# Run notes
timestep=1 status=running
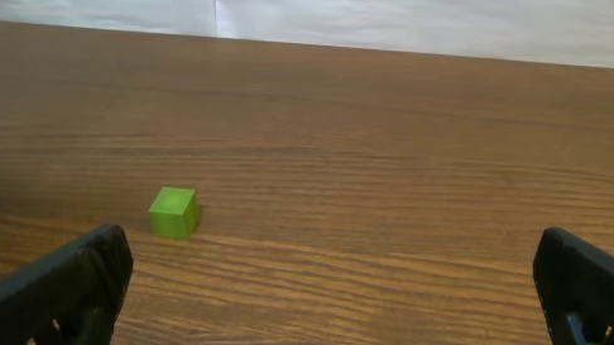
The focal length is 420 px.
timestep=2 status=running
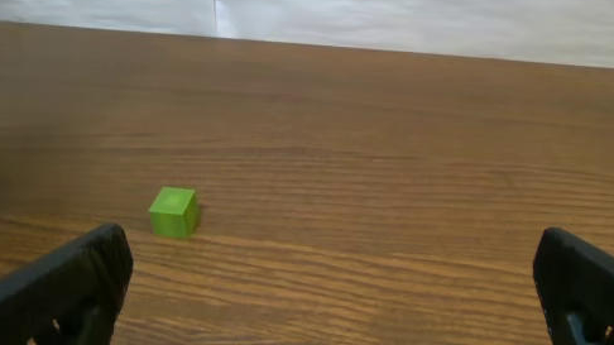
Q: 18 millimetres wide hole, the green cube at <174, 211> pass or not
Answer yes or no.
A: No
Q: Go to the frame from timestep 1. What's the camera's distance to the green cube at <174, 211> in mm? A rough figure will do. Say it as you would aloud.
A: Three hundred one millimetres
